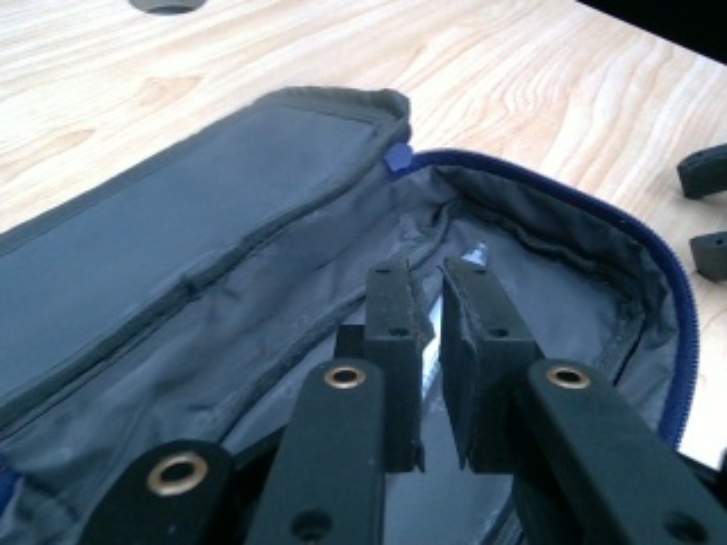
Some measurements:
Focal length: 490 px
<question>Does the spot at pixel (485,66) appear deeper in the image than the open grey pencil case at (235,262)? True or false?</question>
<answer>True</answer>
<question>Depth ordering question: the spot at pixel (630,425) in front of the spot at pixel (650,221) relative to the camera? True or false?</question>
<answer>True</answer>
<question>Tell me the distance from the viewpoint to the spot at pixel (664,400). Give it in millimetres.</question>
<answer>It's 135 millimetres away.</answer>
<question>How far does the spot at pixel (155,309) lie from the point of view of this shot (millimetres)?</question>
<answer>Around 143 millimetres.</answer>
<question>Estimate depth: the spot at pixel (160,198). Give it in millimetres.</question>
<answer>Looks like 192 millimetres.</answer>
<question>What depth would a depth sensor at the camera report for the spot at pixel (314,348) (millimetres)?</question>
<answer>Looks like 170 millimetres.</answer>
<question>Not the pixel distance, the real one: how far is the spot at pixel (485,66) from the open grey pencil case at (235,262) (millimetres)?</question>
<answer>They're about 239 millimetres apart.</answer>
